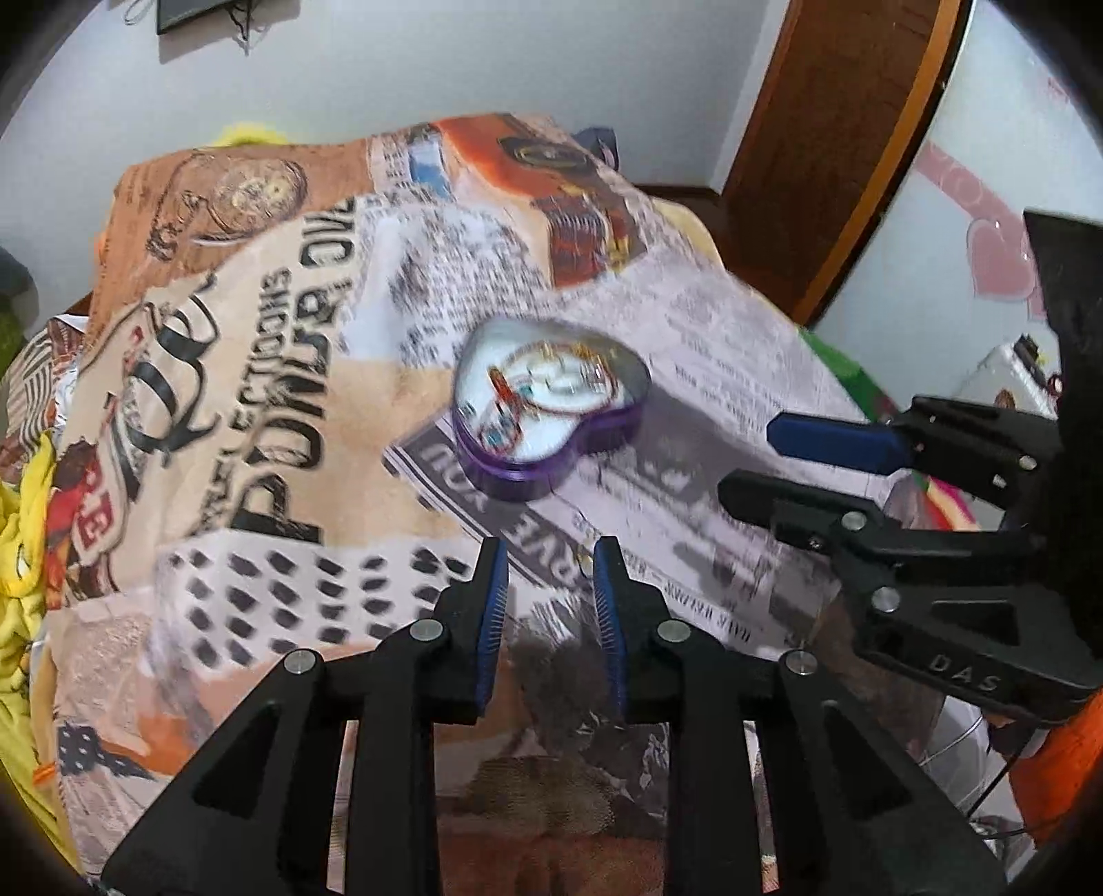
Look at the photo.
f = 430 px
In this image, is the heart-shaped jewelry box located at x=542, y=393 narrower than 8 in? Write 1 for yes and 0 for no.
1

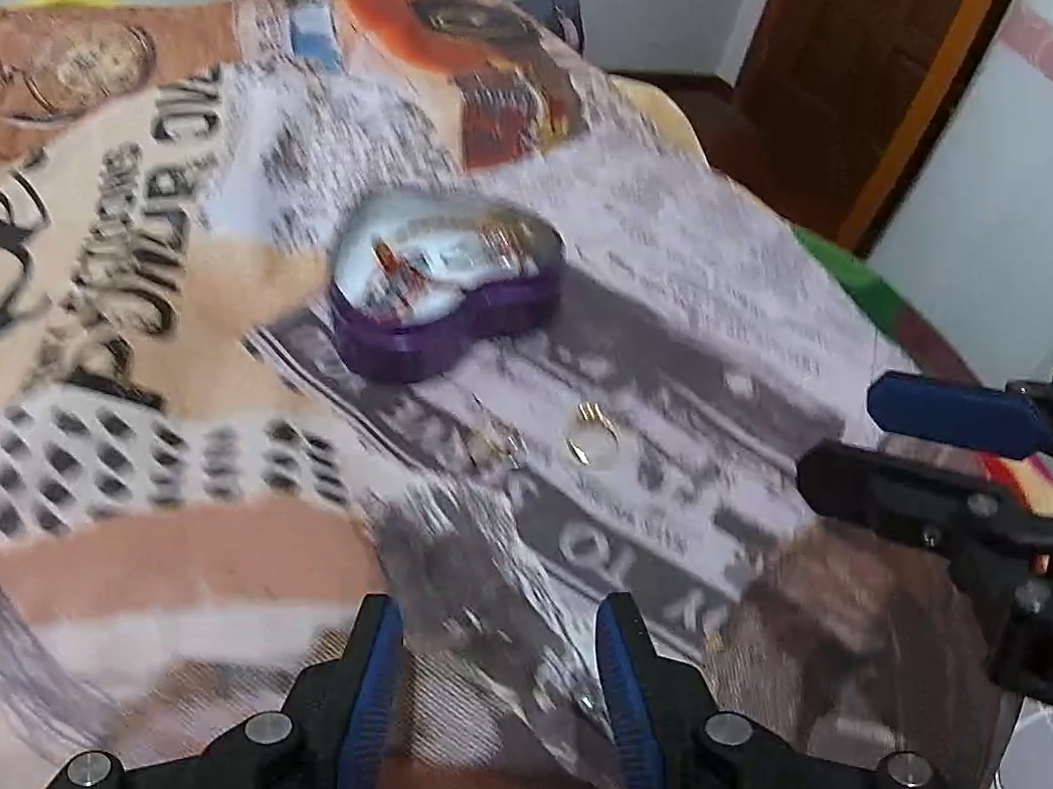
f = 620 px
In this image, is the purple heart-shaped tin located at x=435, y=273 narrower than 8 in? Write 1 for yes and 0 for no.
1

